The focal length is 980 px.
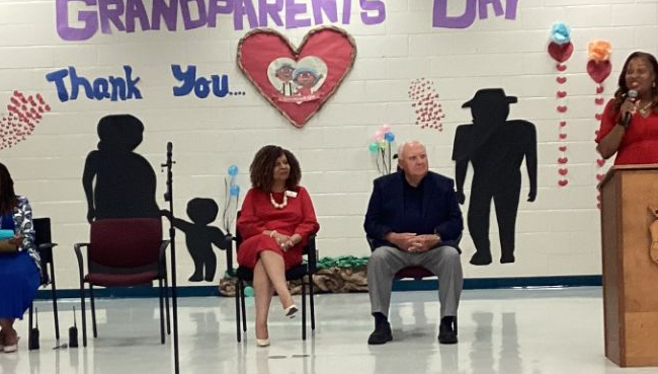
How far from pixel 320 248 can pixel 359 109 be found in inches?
44.9

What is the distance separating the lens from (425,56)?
25.1 ft

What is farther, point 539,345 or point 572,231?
point 572,231

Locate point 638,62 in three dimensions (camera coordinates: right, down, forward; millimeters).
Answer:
(1391, -560, 4390)

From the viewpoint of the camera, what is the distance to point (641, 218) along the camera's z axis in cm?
407

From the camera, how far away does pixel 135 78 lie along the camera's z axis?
7737mm

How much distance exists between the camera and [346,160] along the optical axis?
7.70 m

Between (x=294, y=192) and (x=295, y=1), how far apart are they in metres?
2.68

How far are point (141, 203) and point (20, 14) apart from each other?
1.77 m

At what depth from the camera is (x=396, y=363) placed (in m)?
4.47

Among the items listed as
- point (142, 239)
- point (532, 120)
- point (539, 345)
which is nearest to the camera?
point (539, 345)

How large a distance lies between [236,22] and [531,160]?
256 centimetres

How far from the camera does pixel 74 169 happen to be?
25.5 ft

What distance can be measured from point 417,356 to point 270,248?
1031 mm

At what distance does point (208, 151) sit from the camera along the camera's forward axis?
7735 mm

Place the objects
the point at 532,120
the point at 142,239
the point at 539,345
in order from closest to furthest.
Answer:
the point at 539,345 → the point at 142,239 → the point at 532,120

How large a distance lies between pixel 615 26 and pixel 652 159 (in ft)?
11.1

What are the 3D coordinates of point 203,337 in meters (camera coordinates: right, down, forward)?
(-0.71, 0.85, 5.56)

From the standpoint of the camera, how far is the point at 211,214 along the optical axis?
7.74m

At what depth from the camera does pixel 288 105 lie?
7690 millimetres

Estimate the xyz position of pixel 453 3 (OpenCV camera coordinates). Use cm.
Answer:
(97, -143, 765)

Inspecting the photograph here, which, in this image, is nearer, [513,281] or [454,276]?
[454,276]

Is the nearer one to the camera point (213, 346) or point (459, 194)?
point (213, 346)
